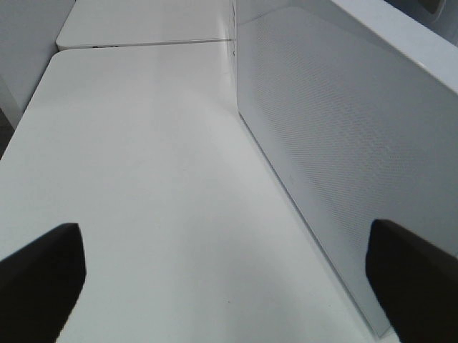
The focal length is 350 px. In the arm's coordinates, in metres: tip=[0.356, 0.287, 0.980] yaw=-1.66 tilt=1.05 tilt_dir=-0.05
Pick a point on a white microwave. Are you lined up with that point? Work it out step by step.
White microwave: at (347, 85)
Spot straight below the gripper: below the image
Error right in the image ≈ 0.087 m
Error up in the image ≈ 0.155 m
Image right, in the arm's axes = (cos(yaw), sin(yaw)) = (cos(-1.66), sin(-1.66)) = (-0.089, -0.996)
Image up, in the arm's axes = (-sin(yaw), cos(yaw)) = (0.996, -0.089)
Move = error right × image right + error up × image up = 0.087 × (-0.089, -0.996) + 0.155 × (0.996, -0.089) = (0.147, -0.100) m
Target = tip + move = (0.356, 0.287) + (0.147, -0.100) = (0.503, 0.187) m
Length of the move = √(0.147² + (-0.100)²) = 0.178 m
Lined up (within 0.02 m)? 0.178 ≥ 0.02, so no
